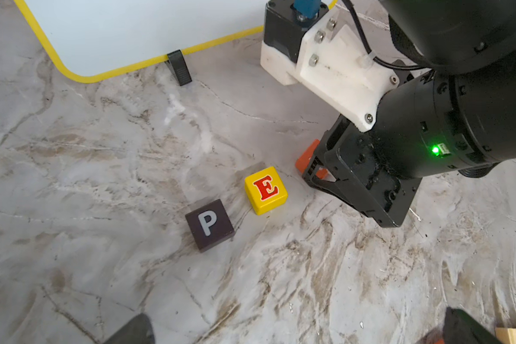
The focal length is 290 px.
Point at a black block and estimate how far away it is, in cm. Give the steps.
Pixel: (209, 222)
Edges: (201, 207), (218, 243)
Span in pixels = √((218 - 201)² + (243 - 207)²) = 40 px
Real span ≈ 3.0 cm
Depth = focal length × real span / span in pixels = 290 × 3.0 / 40 = 21.8 cm
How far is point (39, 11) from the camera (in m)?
0.216
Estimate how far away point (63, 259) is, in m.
0.215
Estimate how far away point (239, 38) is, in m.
0.336
